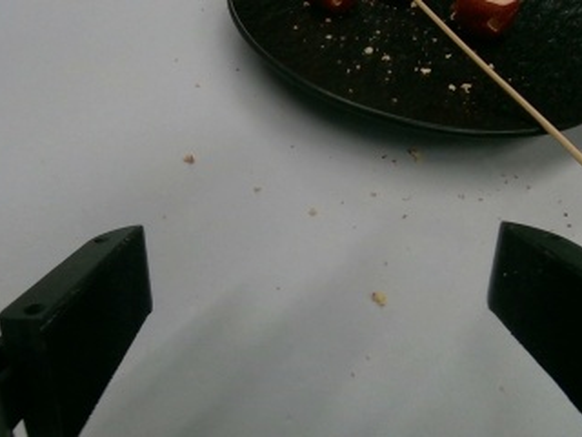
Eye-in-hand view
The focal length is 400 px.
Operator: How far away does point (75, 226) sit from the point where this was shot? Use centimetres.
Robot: 14.3 cm.
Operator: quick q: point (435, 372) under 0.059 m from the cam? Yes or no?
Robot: No.
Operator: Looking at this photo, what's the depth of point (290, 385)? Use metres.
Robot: 0.118 m.
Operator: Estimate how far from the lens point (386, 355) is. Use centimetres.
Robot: 12.5 cm.
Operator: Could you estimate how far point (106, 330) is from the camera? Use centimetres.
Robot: 7.3 cm.
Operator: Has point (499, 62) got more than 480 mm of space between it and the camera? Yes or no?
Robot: No.
